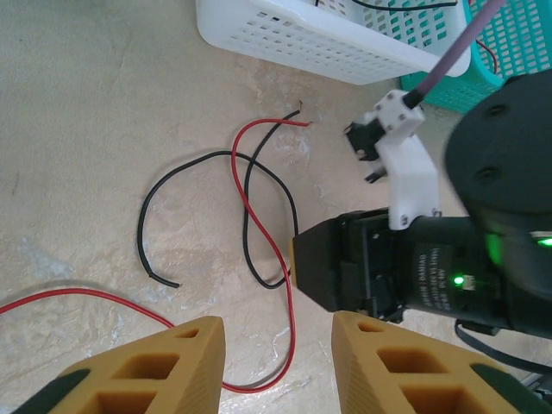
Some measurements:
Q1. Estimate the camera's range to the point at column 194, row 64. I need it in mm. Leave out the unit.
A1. 276

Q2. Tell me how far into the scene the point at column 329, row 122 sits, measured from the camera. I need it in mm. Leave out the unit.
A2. 346

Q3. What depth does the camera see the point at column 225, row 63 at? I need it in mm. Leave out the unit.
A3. 292

